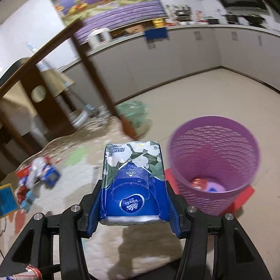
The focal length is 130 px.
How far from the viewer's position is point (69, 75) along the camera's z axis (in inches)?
48.23

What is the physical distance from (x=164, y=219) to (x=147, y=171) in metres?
0.038

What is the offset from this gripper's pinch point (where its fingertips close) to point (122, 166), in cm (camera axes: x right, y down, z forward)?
(-0.8, -2.4, -2.5)

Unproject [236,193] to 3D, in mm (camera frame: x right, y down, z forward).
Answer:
(164, 86, 164)

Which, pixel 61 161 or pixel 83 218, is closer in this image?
pixel 83 218

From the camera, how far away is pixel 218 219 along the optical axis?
0.064 m

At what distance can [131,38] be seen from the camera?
1.186 meters

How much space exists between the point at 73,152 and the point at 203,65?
2.053 m

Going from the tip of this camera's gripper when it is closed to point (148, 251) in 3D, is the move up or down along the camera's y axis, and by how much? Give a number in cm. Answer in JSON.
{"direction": "down", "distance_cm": 10.1}

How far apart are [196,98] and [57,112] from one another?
121.6cm

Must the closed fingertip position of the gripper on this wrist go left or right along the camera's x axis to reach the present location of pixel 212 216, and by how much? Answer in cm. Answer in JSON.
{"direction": "right", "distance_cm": 5.5}

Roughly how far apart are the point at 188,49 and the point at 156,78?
0.664m

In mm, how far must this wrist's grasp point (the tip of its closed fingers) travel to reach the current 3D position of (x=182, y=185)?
116

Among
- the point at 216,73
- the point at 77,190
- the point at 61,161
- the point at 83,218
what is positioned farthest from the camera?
the point at 216,73

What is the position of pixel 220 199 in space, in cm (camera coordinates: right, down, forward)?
(13.7, 9.7, 17.6)

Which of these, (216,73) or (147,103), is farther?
(216,73)

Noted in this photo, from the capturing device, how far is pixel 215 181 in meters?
0.400

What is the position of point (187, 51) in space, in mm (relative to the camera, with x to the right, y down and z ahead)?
(652, -1208, 1421)

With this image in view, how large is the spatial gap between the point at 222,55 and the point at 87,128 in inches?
88.84

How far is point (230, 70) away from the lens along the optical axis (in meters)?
1.533

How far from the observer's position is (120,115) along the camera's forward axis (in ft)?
1.385

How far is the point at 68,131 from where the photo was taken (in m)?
0.399

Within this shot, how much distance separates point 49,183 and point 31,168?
0.091 m

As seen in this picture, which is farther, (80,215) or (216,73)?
(216,73)

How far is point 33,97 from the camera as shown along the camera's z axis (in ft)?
0.993

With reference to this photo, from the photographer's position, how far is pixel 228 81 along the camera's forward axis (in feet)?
4.265

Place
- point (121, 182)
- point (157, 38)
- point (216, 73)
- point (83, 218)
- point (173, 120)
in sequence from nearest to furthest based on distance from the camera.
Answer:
point (83, 218) < point (121, 182) < point (173, 120) < point (157, 38) < point (216, 73)
